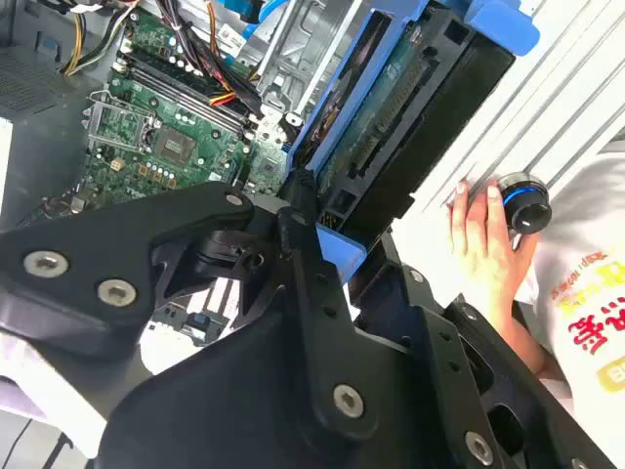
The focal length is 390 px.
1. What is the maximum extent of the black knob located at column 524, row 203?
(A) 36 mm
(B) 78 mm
B
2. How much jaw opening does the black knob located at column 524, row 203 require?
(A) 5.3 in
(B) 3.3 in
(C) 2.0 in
C
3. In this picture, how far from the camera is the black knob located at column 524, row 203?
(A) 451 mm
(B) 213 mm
A
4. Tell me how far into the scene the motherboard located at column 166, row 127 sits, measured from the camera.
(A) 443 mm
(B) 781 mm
A
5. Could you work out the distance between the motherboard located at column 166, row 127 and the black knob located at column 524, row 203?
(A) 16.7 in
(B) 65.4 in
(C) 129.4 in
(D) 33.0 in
A
